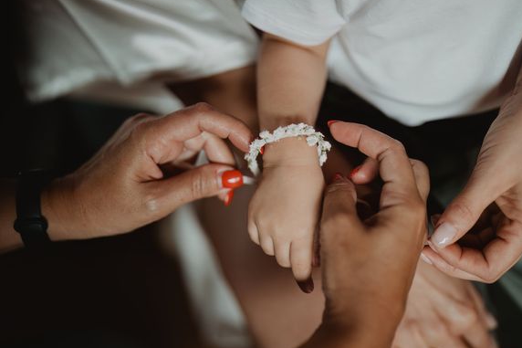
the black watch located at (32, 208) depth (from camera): 402 mm
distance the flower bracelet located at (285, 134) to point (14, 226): 212 mm
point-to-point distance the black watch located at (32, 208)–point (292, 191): 193 mm
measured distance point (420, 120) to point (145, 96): 259 mm
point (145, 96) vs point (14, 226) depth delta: 127 mm
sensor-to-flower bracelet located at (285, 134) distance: 367 mm
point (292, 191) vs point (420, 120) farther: point (420, 120)
